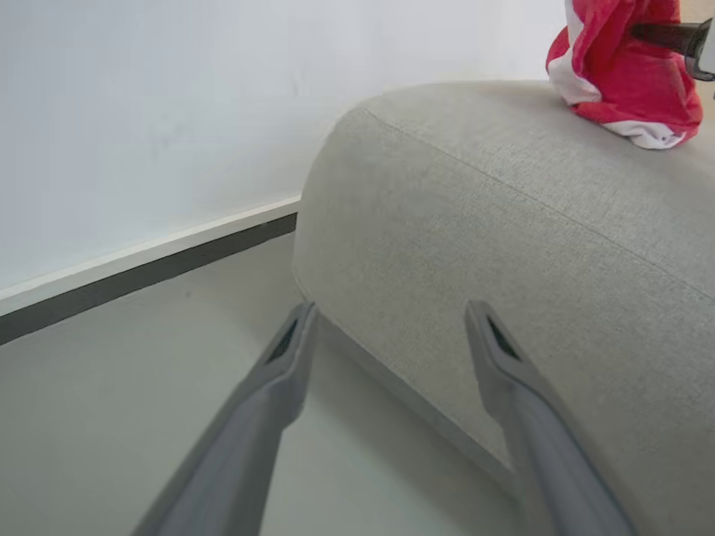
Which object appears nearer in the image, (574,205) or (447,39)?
(574,205)

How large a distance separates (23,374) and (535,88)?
2.198ft

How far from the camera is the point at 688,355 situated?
0.210 m

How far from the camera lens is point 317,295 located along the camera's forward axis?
1.378 feet

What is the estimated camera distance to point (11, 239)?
39.3cm

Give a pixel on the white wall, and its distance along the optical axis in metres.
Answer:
(93, 112), 0.389 metres

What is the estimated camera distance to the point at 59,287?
445 millimetres

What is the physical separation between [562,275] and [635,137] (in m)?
0.176

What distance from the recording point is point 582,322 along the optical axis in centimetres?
24.1

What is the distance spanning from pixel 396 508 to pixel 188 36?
0.566 m

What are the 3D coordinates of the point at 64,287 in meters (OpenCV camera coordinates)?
(-0.353, 0.024, 0.450)

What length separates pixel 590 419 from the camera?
252 millimetres

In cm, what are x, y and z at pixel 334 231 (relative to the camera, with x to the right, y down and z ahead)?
(-2.2, -3.6, 36.9)

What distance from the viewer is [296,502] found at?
1.190ft

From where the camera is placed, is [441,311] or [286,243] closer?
[441,311]

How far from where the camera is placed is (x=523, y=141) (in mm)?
299

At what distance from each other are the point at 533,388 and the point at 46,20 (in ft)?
1.520

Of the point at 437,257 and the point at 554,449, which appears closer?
the point at 554,449
